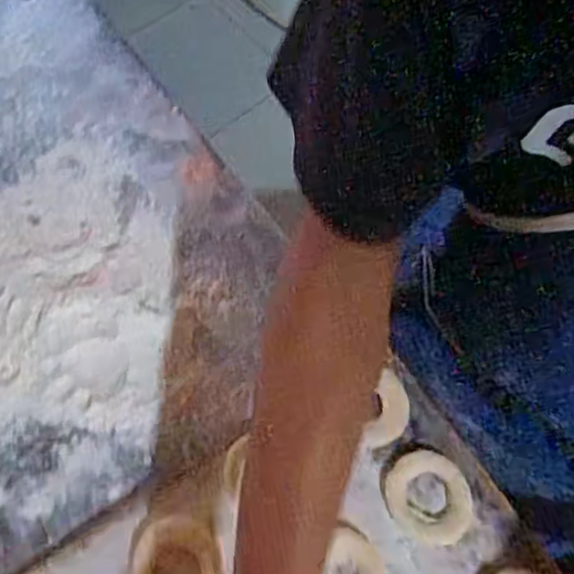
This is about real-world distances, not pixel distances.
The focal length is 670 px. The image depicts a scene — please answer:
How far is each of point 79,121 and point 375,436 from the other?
15.02 inches

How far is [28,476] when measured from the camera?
0.500m

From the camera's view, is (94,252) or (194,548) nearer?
(194,548)

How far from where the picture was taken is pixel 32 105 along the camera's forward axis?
605 millimetres

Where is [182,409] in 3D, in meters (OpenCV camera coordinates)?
(-0.082, 0.093, 0.523)

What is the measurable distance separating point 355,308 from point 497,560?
7.88 inches

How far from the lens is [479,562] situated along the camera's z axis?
0.507 meters

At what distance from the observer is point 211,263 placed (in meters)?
0.563

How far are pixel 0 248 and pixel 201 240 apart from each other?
0.171 meters

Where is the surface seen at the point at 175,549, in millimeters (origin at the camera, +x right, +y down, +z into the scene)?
(-79, 179, 482)

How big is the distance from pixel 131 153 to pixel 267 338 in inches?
8.41

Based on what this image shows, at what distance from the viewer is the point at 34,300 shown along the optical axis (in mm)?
520

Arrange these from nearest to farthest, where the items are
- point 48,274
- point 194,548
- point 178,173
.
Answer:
point 194,548, point 48,274, point 178,173

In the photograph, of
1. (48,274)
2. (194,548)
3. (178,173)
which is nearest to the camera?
(194,548)

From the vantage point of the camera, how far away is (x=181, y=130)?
23.88 inches

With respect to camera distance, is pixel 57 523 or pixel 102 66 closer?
pixel 57 523

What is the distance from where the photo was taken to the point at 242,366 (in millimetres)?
541

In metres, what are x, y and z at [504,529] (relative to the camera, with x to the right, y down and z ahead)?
(0.153, 0.170, 0.515)

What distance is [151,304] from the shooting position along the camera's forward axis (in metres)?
0.540

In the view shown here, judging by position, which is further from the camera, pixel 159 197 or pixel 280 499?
pixel 159 197

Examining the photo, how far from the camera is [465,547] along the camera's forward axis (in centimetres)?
50.9

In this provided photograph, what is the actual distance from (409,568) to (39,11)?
1.960ft

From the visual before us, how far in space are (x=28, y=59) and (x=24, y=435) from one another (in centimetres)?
35.7
